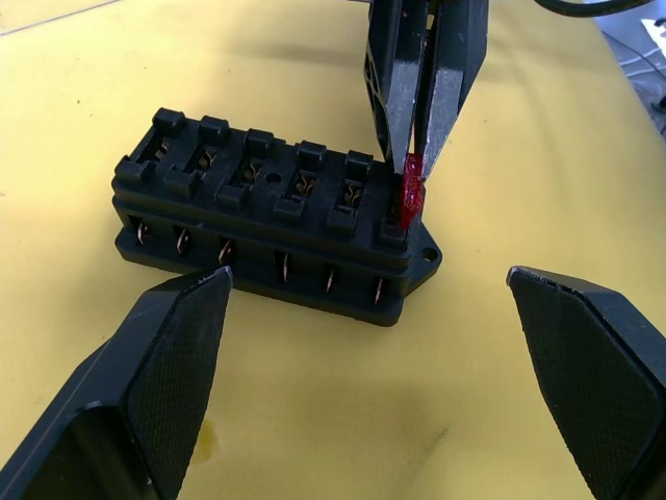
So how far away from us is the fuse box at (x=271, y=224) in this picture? 4.6 inches
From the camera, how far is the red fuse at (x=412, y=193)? 4.6 inches
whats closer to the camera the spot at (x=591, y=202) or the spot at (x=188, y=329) the spot at (x=188, y=329)
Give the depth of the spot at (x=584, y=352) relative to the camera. 2.8 inches
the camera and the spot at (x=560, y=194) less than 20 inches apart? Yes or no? yes
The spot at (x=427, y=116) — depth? 4.8 inches
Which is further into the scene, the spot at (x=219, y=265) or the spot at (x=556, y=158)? the spot at (x=556, y=158)
